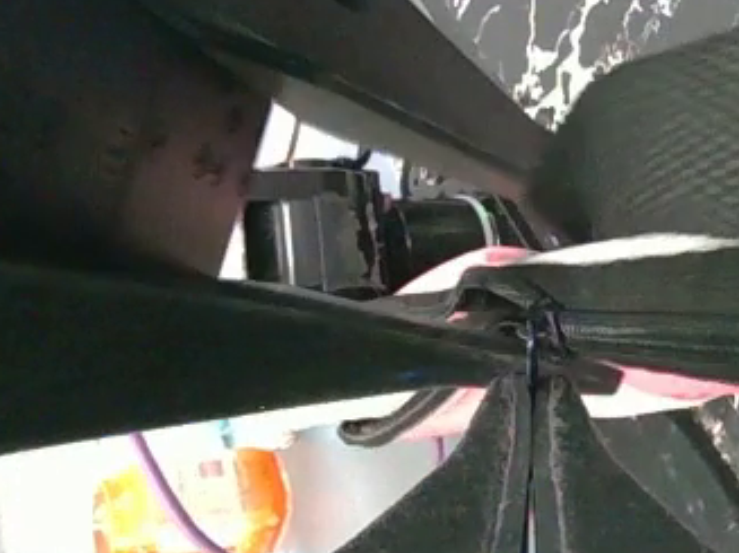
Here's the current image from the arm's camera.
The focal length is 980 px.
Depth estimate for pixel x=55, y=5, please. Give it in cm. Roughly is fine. 12
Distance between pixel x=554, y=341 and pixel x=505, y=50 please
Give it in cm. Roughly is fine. 40
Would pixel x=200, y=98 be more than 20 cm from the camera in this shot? no
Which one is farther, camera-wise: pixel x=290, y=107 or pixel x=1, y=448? pixel x=290, y=107
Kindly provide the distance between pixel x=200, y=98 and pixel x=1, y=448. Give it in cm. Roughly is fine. 6
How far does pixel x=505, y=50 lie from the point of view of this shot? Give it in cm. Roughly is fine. 52
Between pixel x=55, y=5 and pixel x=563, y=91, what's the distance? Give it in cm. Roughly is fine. 38
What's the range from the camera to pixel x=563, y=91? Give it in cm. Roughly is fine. 47
